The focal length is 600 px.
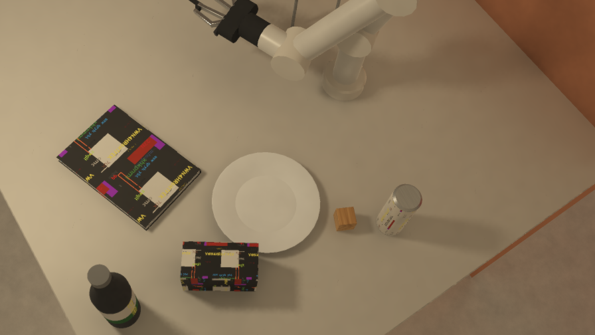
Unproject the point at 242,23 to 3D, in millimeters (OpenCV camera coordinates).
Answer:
(-107, -280, 1163)

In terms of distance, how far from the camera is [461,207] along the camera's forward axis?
47.25 inches

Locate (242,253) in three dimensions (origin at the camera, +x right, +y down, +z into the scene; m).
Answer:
(-0.095, 0.147, 1.025)

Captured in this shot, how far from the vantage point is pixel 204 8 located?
47.32 inches

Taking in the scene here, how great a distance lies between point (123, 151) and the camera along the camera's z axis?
3.778ft

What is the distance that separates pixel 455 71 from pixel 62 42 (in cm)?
85.7

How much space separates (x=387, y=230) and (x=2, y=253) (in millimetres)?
1419

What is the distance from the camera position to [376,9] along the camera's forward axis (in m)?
1.018

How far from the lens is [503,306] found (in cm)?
207.5

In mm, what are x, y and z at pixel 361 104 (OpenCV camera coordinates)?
(137, -134, 1279)

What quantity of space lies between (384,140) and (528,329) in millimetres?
1179

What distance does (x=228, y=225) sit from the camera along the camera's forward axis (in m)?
1.113

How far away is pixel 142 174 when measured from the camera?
3.726 ft

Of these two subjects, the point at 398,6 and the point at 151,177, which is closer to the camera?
the point at 398,6

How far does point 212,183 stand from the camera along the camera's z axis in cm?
116.3

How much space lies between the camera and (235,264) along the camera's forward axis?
1015mm

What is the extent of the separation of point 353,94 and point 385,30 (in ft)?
0.707

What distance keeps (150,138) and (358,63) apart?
1.435 feet

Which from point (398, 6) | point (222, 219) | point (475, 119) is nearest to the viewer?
point (398, 6)

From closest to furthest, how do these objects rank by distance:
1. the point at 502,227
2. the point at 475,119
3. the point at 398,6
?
the point at 398,6
the point at 502,227
the point at 475,119

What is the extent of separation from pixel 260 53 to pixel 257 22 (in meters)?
0.151

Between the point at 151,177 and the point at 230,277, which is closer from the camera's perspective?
the point at 230,277

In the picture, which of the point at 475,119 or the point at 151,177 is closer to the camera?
the point at 151,177
